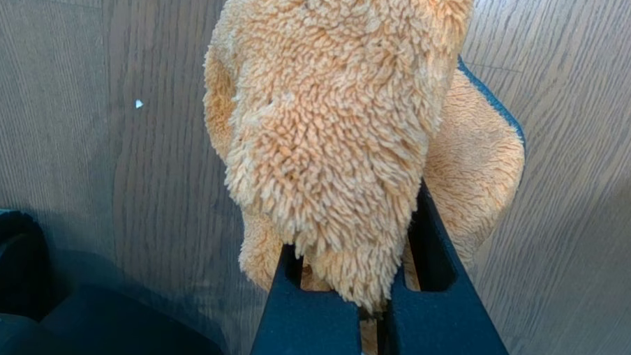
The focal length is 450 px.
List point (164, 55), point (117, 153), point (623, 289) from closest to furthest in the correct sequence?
1. point (164, 55)
2. point (117, 153)
3. point (623, 289)

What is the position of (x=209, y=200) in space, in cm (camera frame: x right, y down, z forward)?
(-11.5, 2.3, 47.7)

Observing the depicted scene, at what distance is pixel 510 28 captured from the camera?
386 mm

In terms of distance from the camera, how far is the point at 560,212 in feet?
1.52

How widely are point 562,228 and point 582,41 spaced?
0.640ft

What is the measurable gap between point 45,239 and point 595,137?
58.7 cm

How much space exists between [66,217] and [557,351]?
599mm

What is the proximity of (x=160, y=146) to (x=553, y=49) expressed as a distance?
0.38 metres

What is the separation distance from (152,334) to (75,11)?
1.050ft

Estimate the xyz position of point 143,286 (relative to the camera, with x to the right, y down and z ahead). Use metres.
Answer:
(-0.205, 0.128, 0.530)

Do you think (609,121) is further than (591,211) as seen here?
No

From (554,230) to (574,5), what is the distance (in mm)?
228

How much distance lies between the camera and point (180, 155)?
0.45 m

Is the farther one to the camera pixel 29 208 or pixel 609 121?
pixel 29 208

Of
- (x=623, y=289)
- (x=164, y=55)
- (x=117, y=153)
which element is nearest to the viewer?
(x=164, y=55)

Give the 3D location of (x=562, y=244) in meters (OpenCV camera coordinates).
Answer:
(0.265, 0.071, 0.481)

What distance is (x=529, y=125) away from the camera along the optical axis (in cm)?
42.4

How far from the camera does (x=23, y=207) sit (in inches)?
19.11

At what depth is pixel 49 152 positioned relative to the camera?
0.46 meters

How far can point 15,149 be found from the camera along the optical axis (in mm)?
455

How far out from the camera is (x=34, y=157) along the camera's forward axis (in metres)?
0.46

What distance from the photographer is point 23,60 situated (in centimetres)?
41.3

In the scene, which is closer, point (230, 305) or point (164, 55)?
point (164, 55)
